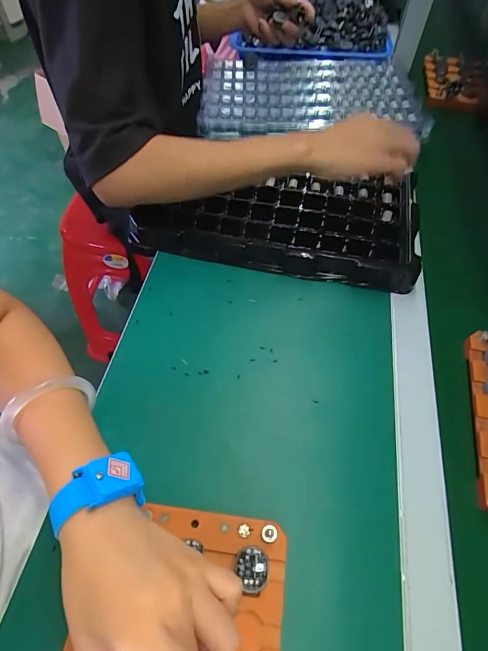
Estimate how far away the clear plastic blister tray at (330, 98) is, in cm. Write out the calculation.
Edges: (199, 112), (430, 115)
Physical size ≈ 40.4 cm
Apparent size = √((430 - 199)² + (115 - 112)²) = 231 px
Focal length ≈ 390 px
Distance from the camera = focal length · physical size / apparent size = 390 · 40.4 / 231 = 68.2 cm
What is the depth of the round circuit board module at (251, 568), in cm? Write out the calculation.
Edges: (251, 546), (251, 595)
Physical size ≈ 3.7 cm
Apparent size = 595 - 546 = 49 px
Distance from the camera = focal length · physical size / apparent size = 390 · 3.7 / 49 = 29.4 cm
